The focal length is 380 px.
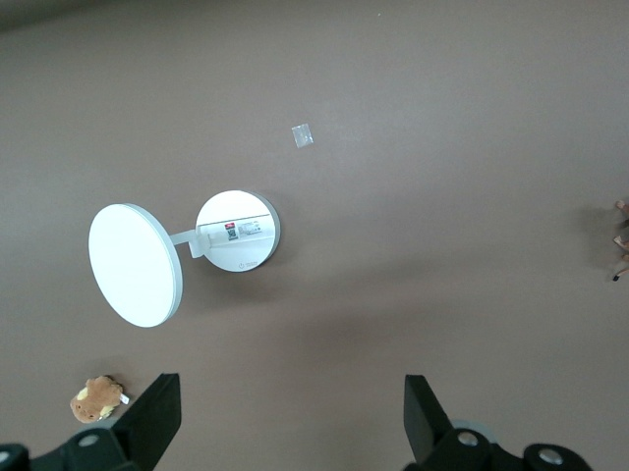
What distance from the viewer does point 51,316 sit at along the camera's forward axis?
0.62m

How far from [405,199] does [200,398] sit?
45.3 centimetres

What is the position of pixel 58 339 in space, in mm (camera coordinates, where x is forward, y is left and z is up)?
(627, 430, -165)

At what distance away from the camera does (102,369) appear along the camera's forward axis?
62.6cm

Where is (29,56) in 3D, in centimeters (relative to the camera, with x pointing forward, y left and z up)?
(56.7, 43.1, 27.5)

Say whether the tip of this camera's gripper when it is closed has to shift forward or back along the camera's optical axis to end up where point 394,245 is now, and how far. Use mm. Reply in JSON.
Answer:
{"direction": "forward", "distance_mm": 388}

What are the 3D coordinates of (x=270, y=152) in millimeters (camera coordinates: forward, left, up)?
(551, 68, 126)

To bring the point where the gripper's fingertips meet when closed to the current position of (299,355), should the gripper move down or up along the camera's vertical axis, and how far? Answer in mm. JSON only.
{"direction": "down", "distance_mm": 117}

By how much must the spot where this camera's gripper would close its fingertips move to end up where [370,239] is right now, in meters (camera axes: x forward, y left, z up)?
(0.390, -0.086, 0.062)

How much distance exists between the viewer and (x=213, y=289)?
0.59 m

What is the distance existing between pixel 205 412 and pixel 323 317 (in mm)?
256

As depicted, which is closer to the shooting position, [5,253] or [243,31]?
[243,31]

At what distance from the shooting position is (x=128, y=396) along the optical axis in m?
0.63

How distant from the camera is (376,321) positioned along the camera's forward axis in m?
0.57

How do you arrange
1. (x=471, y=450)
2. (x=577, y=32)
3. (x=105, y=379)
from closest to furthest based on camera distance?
(x=471, y=450) < (x=577, y=32) < (x=105, y=379)

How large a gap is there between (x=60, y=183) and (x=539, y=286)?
0.74 m

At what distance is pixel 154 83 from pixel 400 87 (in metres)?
0.35

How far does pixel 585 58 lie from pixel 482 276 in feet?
1.04

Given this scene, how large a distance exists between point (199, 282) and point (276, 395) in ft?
0.71

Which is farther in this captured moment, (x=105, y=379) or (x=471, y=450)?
(x=105, y=379)

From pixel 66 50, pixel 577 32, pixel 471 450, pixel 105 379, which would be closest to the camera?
pixel 471 450

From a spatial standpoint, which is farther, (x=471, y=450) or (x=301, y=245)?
(x=301, y=245)

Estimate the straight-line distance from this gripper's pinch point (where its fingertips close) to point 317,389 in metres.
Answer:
0.46

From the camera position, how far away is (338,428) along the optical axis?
0.60m

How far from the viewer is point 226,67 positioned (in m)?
0.54

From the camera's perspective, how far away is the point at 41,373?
63.9 centimetres

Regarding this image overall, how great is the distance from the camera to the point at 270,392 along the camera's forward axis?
0.60 meters
